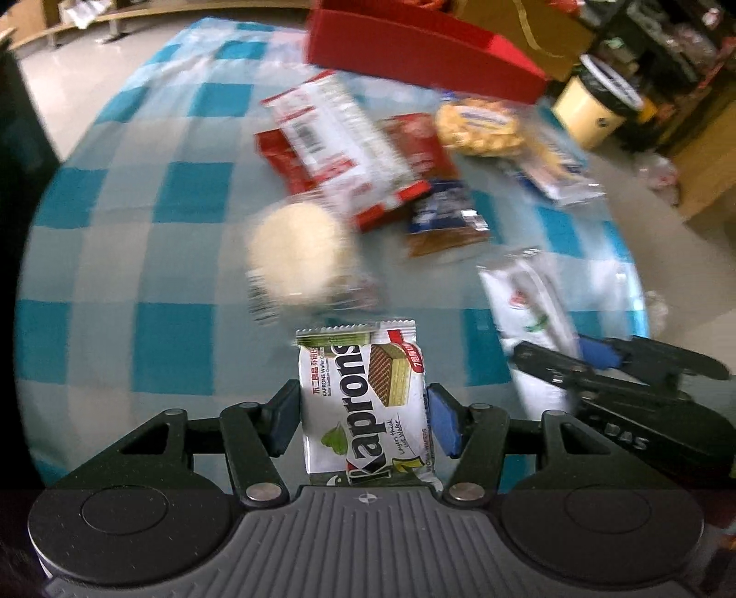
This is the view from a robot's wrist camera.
**Is the red box near (414, 46) less than 0.7 m away from where the picture was taken? (Y/N)**
Y

**Could you estimate how far the checked tablecloth near (137, 229) is from the camera?**
roughly 0.192 m

**What's the z-distance of the surface at (447, 118) from the camera?**
roughly 0.272 m

**Relative to the camera, is the surface at (581, 226) nearer than the surface at (396, 409)? (Y/N)**
N

**Okay, the surface at (466, 279) versus the surface at (123, 387): which one's closer to the camera?**
the surface at (123, 387)

**Please estimate how far the surface at (581, 226) lies from the red box near (414, 46).**
roughly 0.261 m

